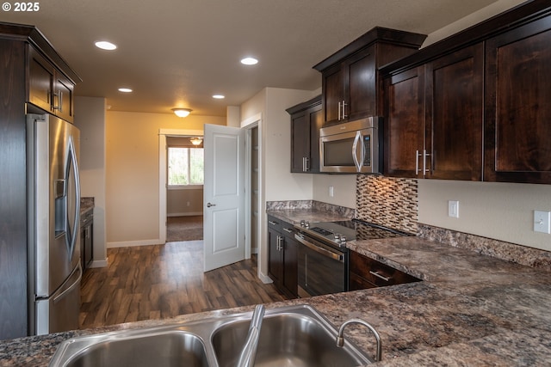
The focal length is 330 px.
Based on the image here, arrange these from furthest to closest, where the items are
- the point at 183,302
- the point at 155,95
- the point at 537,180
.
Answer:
the point at 155,95 > the point at 183,302 > the point at 537,180

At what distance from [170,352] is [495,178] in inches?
64.5

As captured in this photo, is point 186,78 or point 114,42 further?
point 186,78

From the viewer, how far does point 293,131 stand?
415 cm

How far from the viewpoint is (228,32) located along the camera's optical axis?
249 cm

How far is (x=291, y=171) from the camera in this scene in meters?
4.20

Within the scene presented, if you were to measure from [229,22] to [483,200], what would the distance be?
6.74ft

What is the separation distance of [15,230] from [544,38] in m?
2.95

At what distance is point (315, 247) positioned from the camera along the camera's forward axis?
2.78 metres

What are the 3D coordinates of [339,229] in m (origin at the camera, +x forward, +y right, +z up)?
(2.91, 0.56, -0.40)

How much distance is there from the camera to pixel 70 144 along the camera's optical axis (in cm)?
245

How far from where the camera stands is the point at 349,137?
8.70 ft

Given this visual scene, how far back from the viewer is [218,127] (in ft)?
15.6

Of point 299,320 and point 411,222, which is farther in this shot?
point 411,222

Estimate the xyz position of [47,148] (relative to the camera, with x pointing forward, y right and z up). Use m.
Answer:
(2.11, -1.44, 0.22)

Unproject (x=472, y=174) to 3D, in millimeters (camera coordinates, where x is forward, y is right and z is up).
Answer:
(1765, 1042, 46)

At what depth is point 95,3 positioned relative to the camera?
206cm

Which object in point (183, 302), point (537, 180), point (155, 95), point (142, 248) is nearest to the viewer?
point (537, 180)

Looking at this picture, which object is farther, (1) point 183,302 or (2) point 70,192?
(1) point 183,302

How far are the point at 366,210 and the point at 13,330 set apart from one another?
112 inches

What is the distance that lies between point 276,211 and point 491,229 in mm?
2475

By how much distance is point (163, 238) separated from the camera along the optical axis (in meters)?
6.27

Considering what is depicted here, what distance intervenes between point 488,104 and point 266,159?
2786mm
